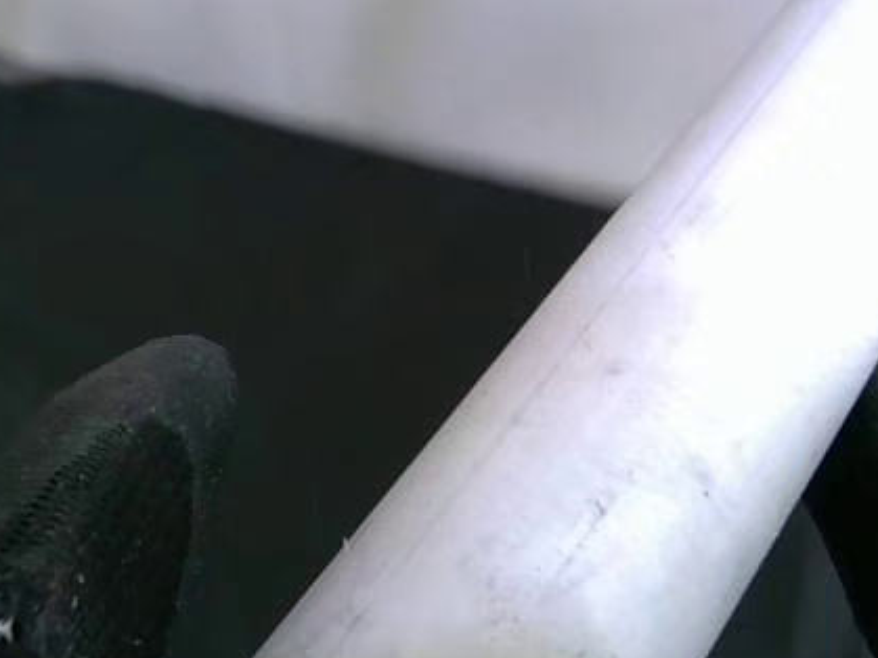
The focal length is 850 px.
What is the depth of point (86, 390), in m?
0.080
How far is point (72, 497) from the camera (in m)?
0.067
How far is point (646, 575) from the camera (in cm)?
7.0
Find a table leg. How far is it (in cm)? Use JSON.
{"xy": [648, 342], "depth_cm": 7.9}
